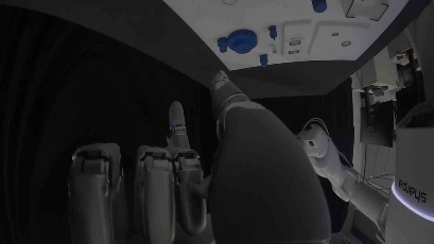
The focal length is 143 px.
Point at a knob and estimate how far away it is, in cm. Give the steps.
Location: (239, 42)
Endpoints: (242, 30), (242, 53)
Size in the image = 53 − 30 = 23 px
Real size ≈ 4.1 cm
Distance from the camera = focal length × real size ÷ size in the image = 143 × 4.1 ÷ 23 = 25.5 cm
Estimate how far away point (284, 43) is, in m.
0.244
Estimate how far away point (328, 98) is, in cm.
114.2
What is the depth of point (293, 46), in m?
0.250
